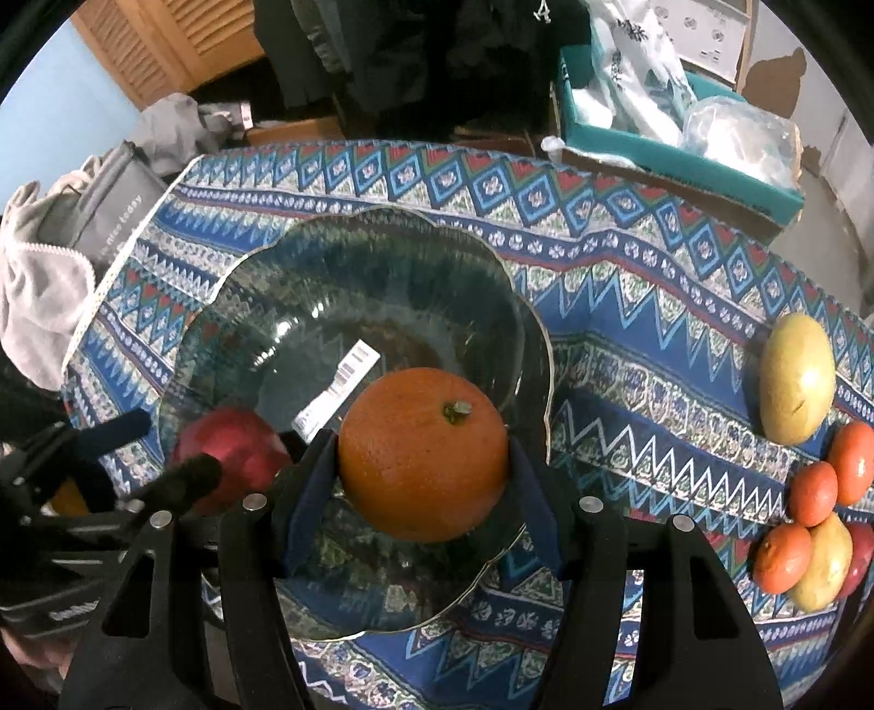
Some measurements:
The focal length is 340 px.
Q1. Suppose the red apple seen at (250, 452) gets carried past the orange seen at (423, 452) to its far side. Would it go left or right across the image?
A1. right

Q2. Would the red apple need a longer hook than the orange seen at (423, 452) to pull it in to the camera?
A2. yes

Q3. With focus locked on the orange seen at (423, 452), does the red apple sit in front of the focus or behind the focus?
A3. behind the focus

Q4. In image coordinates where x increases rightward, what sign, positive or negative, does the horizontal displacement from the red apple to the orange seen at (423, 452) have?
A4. positive

